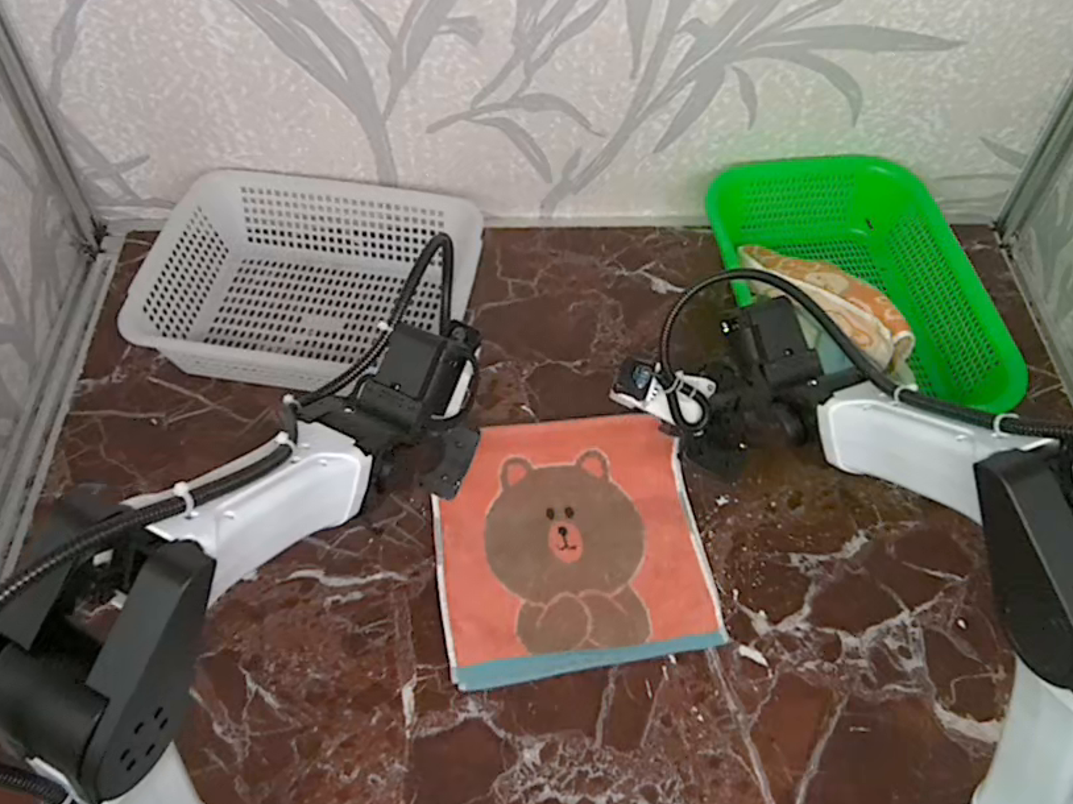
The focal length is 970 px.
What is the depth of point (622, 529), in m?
0.970
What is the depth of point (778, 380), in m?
0.798
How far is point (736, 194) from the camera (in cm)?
119.2
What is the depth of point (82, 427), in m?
1.054
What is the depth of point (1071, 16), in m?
1.060
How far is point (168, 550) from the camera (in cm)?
48.2
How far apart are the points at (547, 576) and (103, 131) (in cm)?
74.3
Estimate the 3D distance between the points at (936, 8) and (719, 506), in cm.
58.9
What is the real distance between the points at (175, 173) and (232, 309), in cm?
20.6
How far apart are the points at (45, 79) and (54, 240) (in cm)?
21.6
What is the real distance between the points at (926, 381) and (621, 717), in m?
0.514
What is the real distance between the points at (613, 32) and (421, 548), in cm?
59.2
